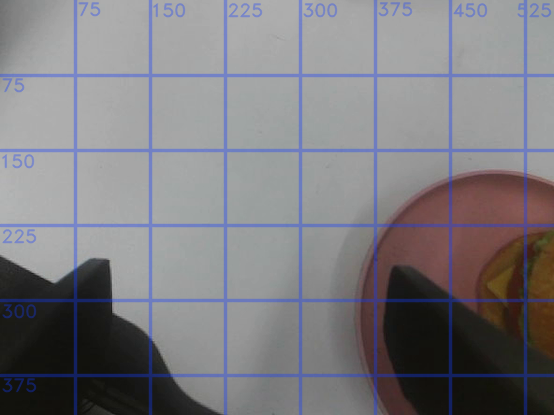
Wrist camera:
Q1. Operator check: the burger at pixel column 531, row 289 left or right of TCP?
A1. right

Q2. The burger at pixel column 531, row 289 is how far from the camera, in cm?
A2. 27.1

